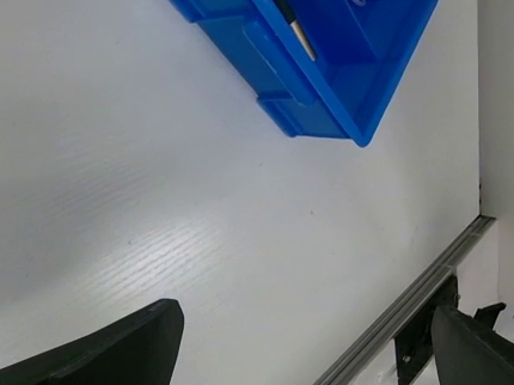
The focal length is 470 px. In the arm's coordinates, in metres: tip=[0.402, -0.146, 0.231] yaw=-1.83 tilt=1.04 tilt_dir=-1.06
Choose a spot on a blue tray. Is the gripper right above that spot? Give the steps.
Blue tray: pixel (305, 83)
Spot straight below the gripper: (39, 232)
Offset right in the image ≈ 0.160 m
Offset up in the image ≈ 0.095 m
Image right, in the arm's axes = (cos(yaw), sin(yaw)) = (cos(-1.83), sin(-1.83)) = (-0.256, -0.967)
Image up, in the arm's axes = (-sin(yaw), cos(yaw)) = (0.967, -0.256)
Move = offset right × image right + offset up × image up = 0.160 × (-0.256, -0.967) + 0.095 × (0.967, -0.256) = (0.051, -0.179) m
Target = tip + move = (0.402, -0.146) + (0.051, -0.179) = (0.453, -0.325) m
Distance to move = √(0.051² + (-0.179)²) = 0.186 m
Lined up (within 0.02 m)? 0.186 ≥ 0.02, so no
